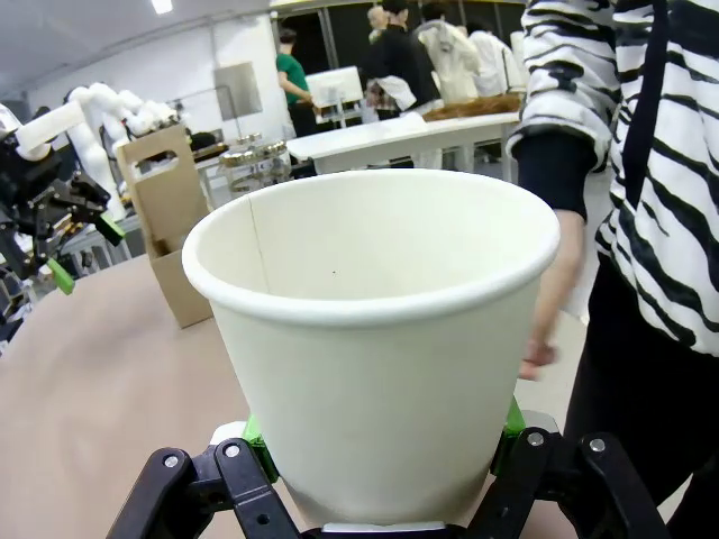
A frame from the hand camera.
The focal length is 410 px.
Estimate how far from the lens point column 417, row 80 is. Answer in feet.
8.5
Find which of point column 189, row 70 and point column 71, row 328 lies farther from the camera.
point column 189, row 70
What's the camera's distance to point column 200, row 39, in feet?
16.4
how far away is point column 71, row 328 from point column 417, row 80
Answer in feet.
8.8
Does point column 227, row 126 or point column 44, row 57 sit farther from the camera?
point column 227, row 126
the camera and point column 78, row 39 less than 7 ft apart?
No
